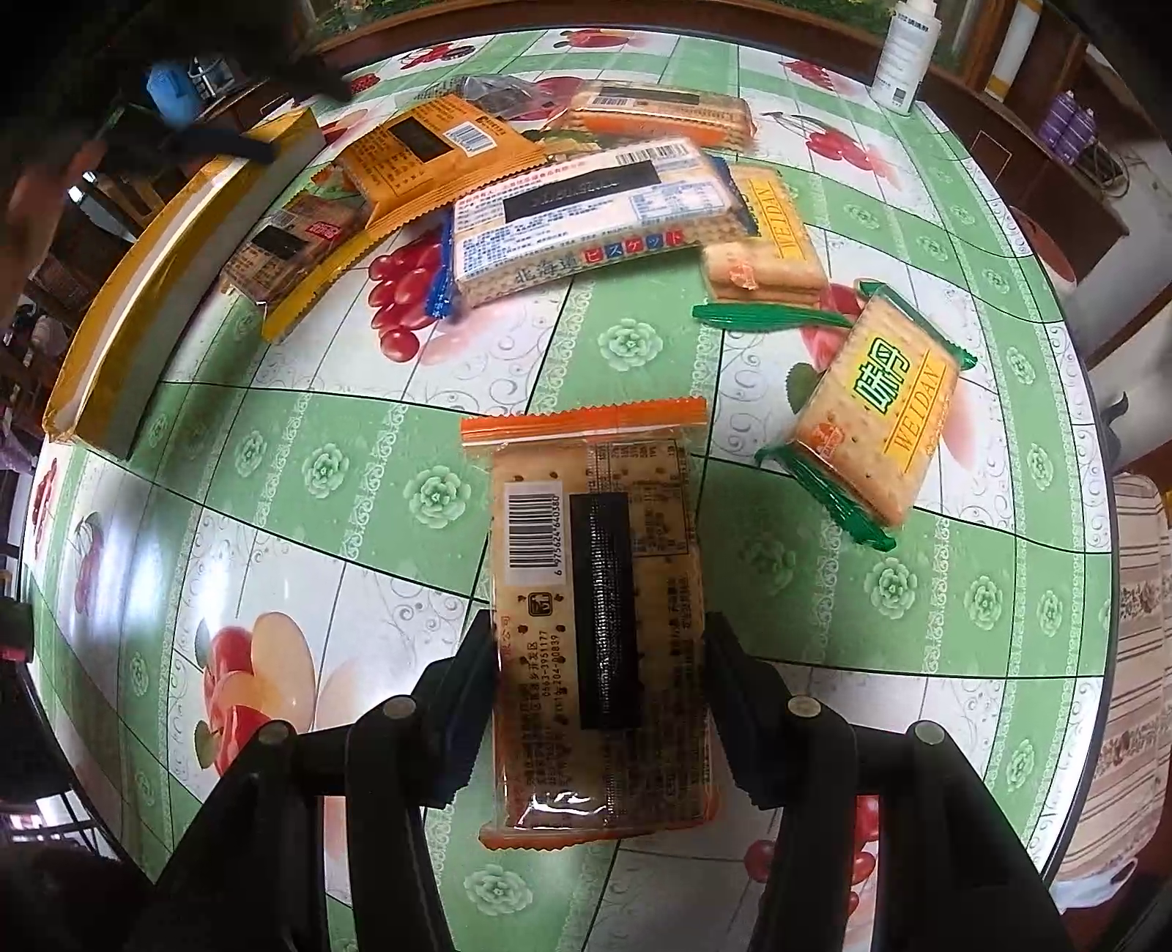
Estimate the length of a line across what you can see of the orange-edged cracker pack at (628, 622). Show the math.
Physical size ~ 4.9 cm
Endpoints: (495, 628), (702, 619)
Apparent size = sqrt((702 - 495)**2 + (628 - 619)**2) = 207 px
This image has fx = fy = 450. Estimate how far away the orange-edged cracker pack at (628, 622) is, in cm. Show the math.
Distance = focal length * physical size / apparent size = 450 * 4.9 / 207 = 10.7 cm
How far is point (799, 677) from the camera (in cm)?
11.4
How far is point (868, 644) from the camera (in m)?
0.115
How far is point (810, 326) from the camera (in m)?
0.146
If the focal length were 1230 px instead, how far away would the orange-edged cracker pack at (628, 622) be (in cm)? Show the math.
Distance = focal length * physical size / apparent size = 1230 * 4.9 / 207 = 29.1 cm
